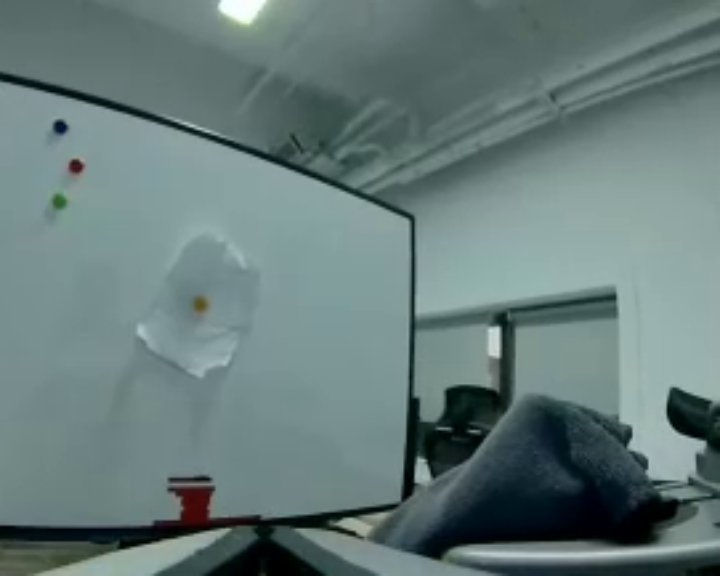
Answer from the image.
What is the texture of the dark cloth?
The dark cloth looks soft and fuzzy, like a towel.

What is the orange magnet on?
The orange magnet is on the crumpled sheet, against the whiteboard.

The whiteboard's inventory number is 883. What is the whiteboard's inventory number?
The whiteboard's inventory number is 883.

What's the distance to point (352, 319) from the camera position?
Roughly 1.086 meters from the viewpoint.

What's the camera depth reading for the whiteboard @ (168, 362)?
Roughly 0.726 meters from the viewpoint.

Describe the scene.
A large whiteboard with a dark frame fills the left side, with colored round magnets and a crumpled pale sheet on it. A dark blue-grey cloth is draped at the lower right, with a dark chair behind it. The room has pale walls, pipes along the ceiling and a bright light overhead.

